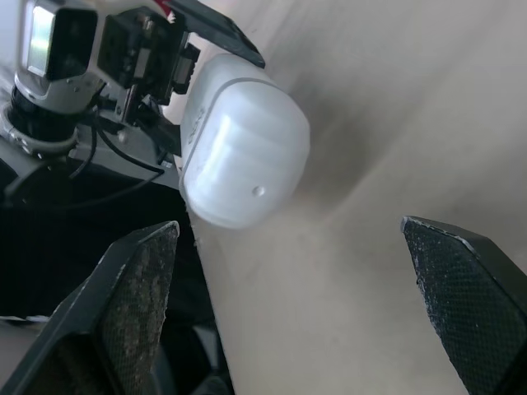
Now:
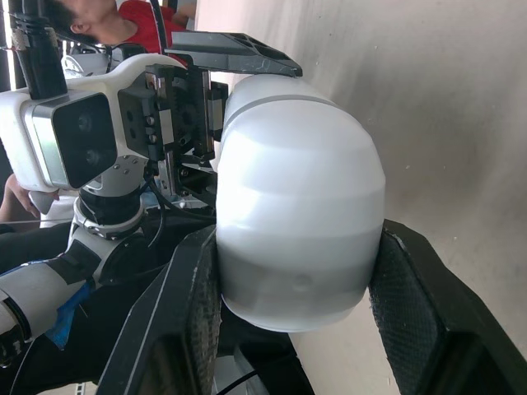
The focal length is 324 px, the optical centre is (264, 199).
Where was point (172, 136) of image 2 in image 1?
[143, 72]
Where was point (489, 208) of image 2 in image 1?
[367, 196]
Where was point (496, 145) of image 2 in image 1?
[383, 155]
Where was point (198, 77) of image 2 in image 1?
[179, 35]
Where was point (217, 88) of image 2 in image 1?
[191, 50]
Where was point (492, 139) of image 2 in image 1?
[381, 151]
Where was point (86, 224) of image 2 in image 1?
[12, 133]
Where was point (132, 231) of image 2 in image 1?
[59, 156]
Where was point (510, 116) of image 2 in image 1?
[395, 138]
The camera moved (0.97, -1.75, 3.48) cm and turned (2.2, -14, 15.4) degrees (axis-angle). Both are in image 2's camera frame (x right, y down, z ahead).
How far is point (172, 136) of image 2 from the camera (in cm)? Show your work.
Same point in image 1: (143, 72)
Lens distortion: small
Without the rotation = (143, 72) rotated by (-2.2, 14, -15.4) degrees = (202, 118)
Shift in x = 202 − 172 = 30 px
Pixels from centre = 202 − 264 = -62 px
Depth = (focal length × move right − pixels from centre × move ahead) ÷ shift = (324 × 0.97 − (-62) × 3.48) ÷ 30 = (314.28 − (-215.76)) ÷ 30 = 530.04 ÷ 30 = 17.7 cm
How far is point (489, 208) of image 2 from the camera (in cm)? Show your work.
Same point in image 1: (367, 196)
Lens distortion: small
Without the rotation = (367, 196) rotated by (-2.2, 14, -15.4) degrees = (459, 167)
Shift in y = 167 − 208 = -41 px
Pixels from centre = 167 − 199 = -32 px
Depth = (focal length × move down − pixels from centre × move ahead) ÷ shift = (324 × (-1.75) − (-32) × 3.48) ÷ (-41) = (-567 − (-111.36)) ÷ (-41) = -455.64 ÷ (-41) = 11.1 cm
